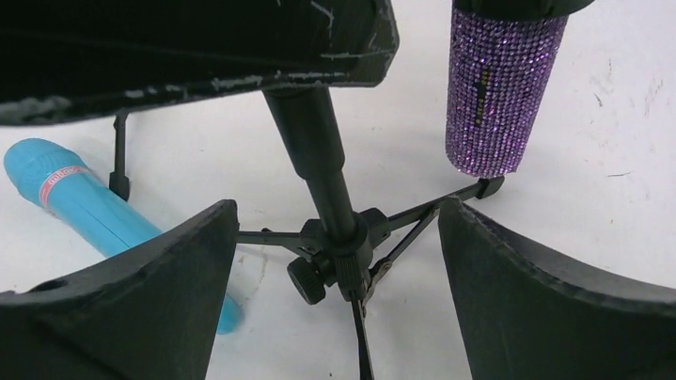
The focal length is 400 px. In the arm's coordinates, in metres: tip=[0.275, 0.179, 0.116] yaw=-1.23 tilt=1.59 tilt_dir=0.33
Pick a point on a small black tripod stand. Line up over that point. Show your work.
Small black tripod stand: at (338, 239)
Going straight down, the gripper lands at: (335, 203)
Offset right in the picture ~ -0.004 m
Offset up in the picture ~ -0.001 m
Picture right, in the arm's axes = (cos(yaw), sin(yaw)) = (cos(-1.23), sin(-1.23)) = (0.334, -0.942)
Picture up, in the arm's axes = (-sin(yaw), cos(yaw)) = (0.942, 0.334)
Move = offset right * picture right + offset up * picture up = -0.004 * (0.334, -0.942) + (-0.001) * (0.942, 0.334) = (-0.002, 0.003) m
Target = tip + move = (0.275, 0.179) + (-0.002, 0.003) = (0.273, 0.182) m
Length of the move = sqrt((-0.002)**2 + 0.003**2) = 0.004 m
Lined up to begin with (within 0.02 m)? 0.004 < 0.02, so yes
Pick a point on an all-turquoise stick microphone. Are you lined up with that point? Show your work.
All-turquoise stick microphone: at (53, 178)
Going straight down, the gripper lands at: (335, 203)
Offset right in the picture ~ -0.213 m
Offset up in the picture ~ 0.087 m
Picture right, in the arm's axes = (cos(yaw), sin(yaw)) = (cos(-1.23), sin(-1.23)) = (0.334, -0.942)
Picture up, in the arm's axes = (-sin(yaw), cos(yaw)) = (0.942, 0.334)
Move = offset right * picture right + offset up * picture up = -0.213 * (0.334, -0.942) + 0.087 * (0.942, 0.334) = (0.011, 0.230) m
Target = tip + move = (0.275, 0.179) + (0.011, 0.230) = (0.286, 0.409) m
Length of the move = sqrt(0.011**2 + 0.230**2) = 0.230 m
Lined up (within 0.02 m)? 0.230 >= 0.02, so no
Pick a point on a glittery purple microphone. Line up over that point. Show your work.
Glittery purple microphone: at (504, 51)
Going straight down, the gripper lands at: (335, 203)
Offset right in the picture ~ 0.063 m
Offset up in the picture ~ 0.025 m
Picture right, in the arm's axes = (cos(yaw), sin(yaw)) = (cos(-1.23), sin(-1.23)) = (0.334, -0.942)
Picture up, in the arm's axes = (-sin(yaw), cos(yaw)) = (0.942, 0.334)
Move = offset right * picture right + offset up * picture up = 0.063 * (0.334, -0.942) + 0.025 * (0.942, 0.334) = (0.045, -0.051) m
Target = tip + move = (0.275, 0.179) + (0.045, -0.051) = (0.320, 0.128) m
Length of the move = sqrt(0.045**2 + (-0.051)**2) = 0.068 m
Lined up to begin with (within 0.02 m)? 0.068 >= 0.02, so no
